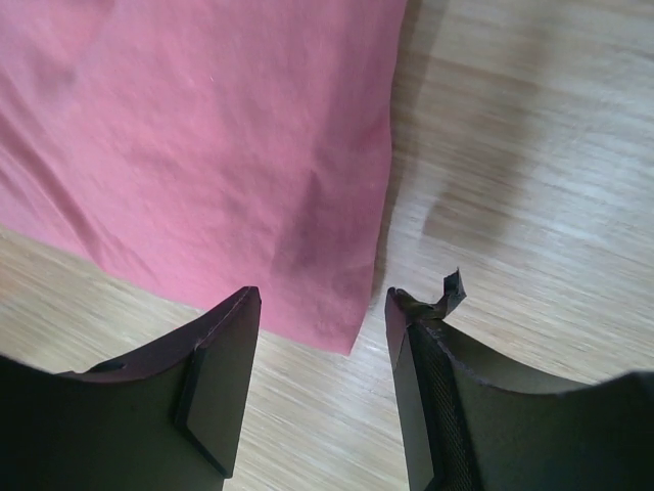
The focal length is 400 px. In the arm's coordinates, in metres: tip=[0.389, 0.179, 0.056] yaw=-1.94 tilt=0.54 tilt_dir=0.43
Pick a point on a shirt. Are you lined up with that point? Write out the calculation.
Shirt: at (205, 143)
Going straight down, the gripper lands at: (339, 269)
Offset right in the image ≈ -0.052 m
Offset up in the image ≈ 0.049 m
Image right, in the arm's axes = (cos(yaw), sin(yaw)) = (cos(-1.94), sin(-1.94)) = (-0.361, -0.933)
Image up, in the arm's axes = (-sin(yaw), cos(yaw)) = (0.933, -0.361)
Move = offset right × image right + offset up × image up = -0.052 × (-0.361, -0.933) + 0.049 × (0.933, -0.361) = (0.064, 0.031) m
Target = tip + move = (0.389, 0.179) + (0.064, 0.031) = (0.453, 0.210) m
Distance to move = √(0.064² + 0.031²) = 0.071 m
Lined up (within 0.02 m)? 0.071 ≥ 0.02, so no
